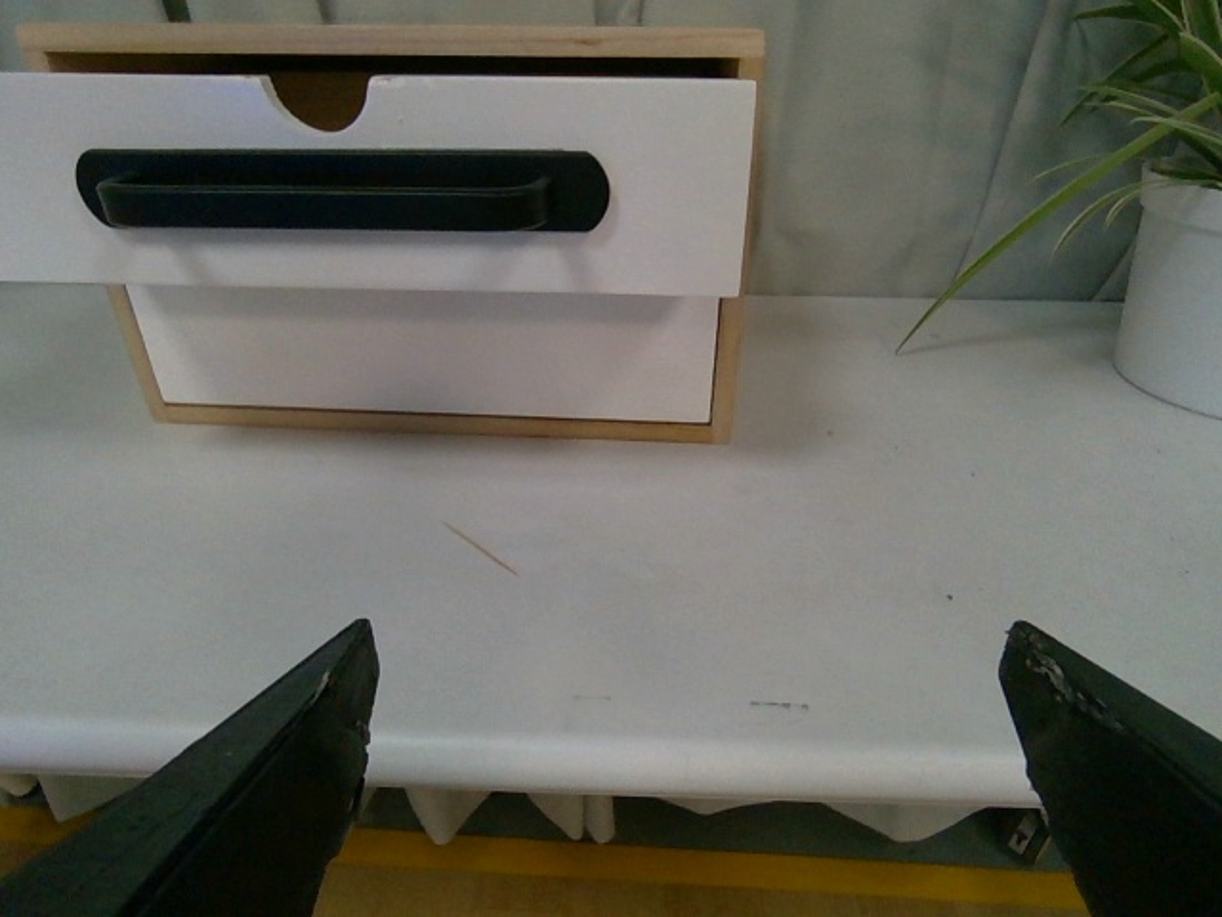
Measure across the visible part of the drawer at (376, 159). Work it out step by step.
Actual size ≈ 7.8 cm
Endpoints: (374, 287), (378, 77)
Apparent size = √((378 - 374)² + (287 - 77)²) = 210 px
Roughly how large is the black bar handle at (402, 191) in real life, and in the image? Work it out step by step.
Actual size ≈ 21.0 cm
Endpoints: (79, 190), (608, 192)
Apparent size = √((608 - 79)² + (192 - 190)²) = 529 px
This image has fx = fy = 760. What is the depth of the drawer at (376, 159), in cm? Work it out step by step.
Distance = focal length · actual size / apparent size = 760 · 7.8 / 210 = 28.2 cm
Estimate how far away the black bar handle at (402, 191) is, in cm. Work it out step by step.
Distance = focal length · actual size / apparent size = 760 · 21.0 / 529 = 30.2 cm
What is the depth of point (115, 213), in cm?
28.7
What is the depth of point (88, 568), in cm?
34.7
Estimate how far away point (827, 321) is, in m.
0.603
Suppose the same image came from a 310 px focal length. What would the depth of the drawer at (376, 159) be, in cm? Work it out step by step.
Distance = focal length · actual size / apparent size = 310 · 7.8 / 210 = 11.5 cm
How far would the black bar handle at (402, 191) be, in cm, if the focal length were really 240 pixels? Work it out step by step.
Distance = focal length · actual size / apparent size = 240 · 21.0 / 529 = 9.5 cm
